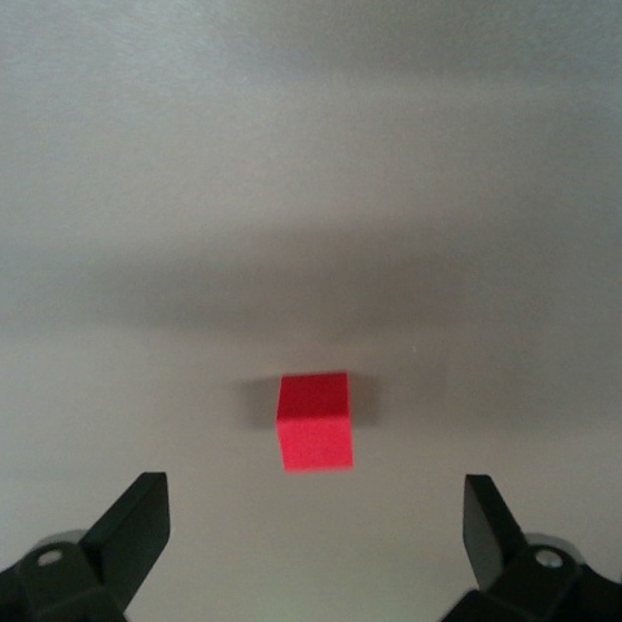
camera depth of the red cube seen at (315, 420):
22.9 cm.
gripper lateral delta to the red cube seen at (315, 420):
Left by 0.5 cm.
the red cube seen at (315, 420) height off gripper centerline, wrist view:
Up by 0.9 cm.
